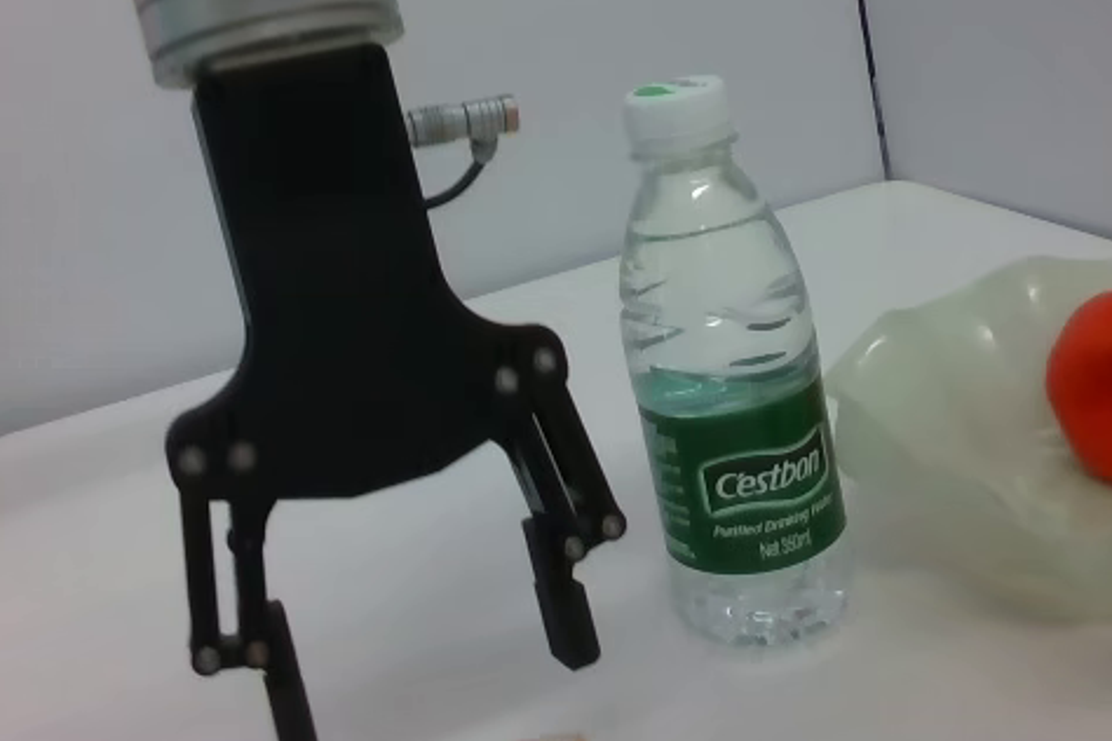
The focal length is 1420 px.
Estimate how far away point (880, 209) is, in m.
0.90
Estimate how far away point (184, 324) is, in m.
0.85
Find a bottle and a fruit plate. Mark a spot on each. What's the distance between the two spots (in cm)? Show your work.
Bottle: at (721, 341), depth ≈ 42.7 cm
Fruit plate: at (1085, 547), depth ≈ 39.5 cm
Offset across the image ≈ 11.1 cm
Depth offset = 42.7 - 39.5 = 3.2 cm
Distance = sqrt(offset across the image^2 + depth offset^2) = sqrt(11.1^2 + 3.2^2) = 11.6 cm
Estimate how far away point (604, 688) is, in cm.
45.2
